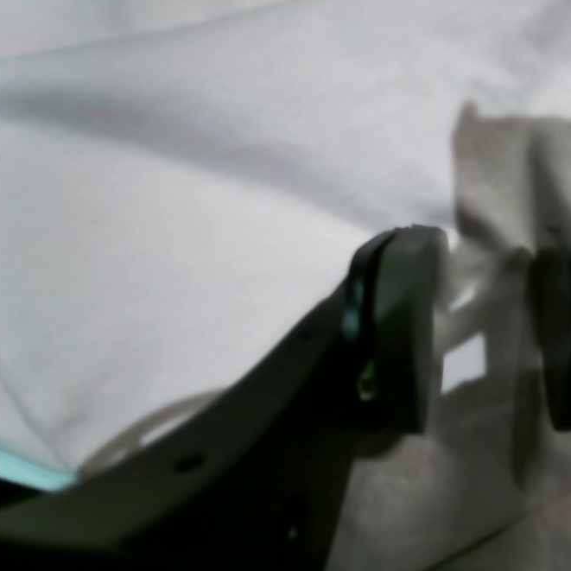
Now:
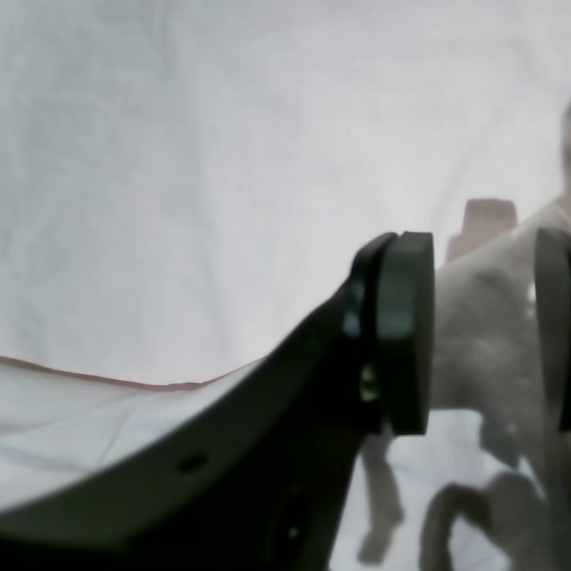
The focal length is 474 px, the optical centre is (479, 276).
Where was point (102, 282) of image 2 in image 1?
out of view
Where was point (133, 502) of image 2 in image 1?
on the gripper
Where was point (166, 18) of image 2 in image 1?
out of view
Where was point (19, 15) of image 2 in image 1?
out of view
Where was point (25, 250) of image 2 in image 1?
out of view
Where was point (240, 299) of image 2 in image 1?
out of view
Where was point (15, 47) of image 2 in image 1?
out of view
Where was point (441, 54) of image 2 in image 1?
out of view
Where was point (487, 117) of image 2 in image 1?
out of view
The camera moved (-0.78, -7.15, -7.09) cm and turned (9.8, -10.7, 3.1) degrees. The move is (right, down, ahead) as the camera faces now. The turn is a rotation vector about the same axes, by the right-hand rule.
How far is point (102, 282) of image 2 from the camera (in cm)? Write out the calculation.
Match in image 1: out of view, so can't triangulate
Estimated depth ≈ 20.3 cm
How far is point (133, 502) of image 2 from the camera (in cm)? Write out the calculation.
Match in image 1: it moves with the camera, so can't triangulate
Estimated depth ≈ 4.8 cm
